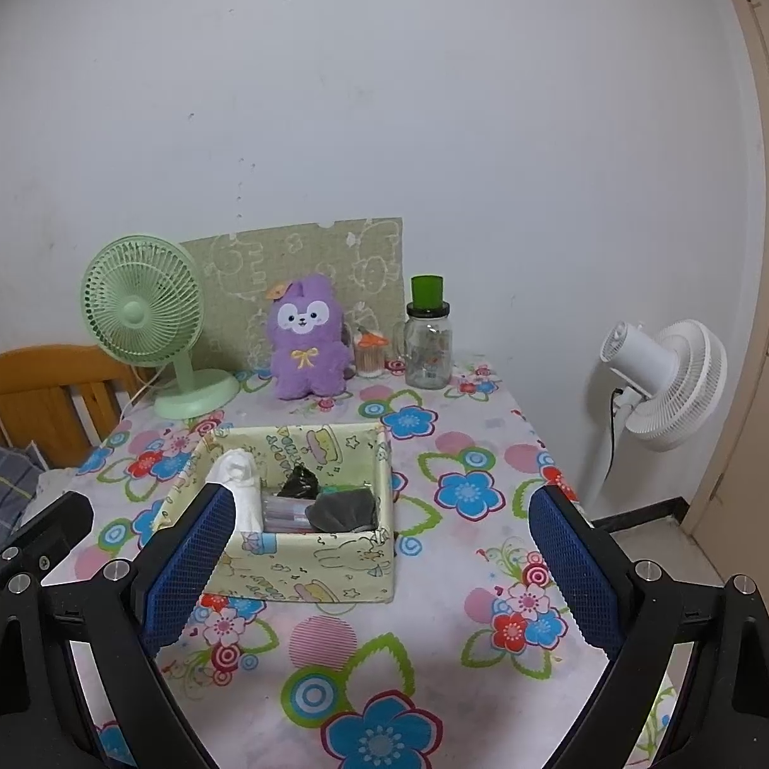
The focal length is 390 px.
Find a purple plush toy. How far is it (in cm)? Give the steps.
Pixel: (308, 342)
Endpoints: (269, 340), (342, 333)
Size in the image = √((342 - 269)² + (340 - 333)²) = 73 px
Physical size ≈ 12.8 cm
Distance from the camera = focal length × physical size / size in the image = 390 × 12.8 / 73 = 68.4 cm
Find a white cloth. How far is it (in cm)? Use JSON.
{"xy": [242, 486], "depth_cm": 29.7}
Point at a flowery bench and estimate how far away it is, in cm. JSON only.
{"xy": [447, 580], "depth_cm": 31.8}
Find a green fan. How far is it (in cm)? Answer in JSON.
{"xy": [148, 322], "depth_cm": 49.2}
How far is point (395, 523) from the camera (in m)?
0.388
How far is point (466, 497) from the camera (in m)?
0.416
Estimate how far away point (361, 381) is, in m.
0.692
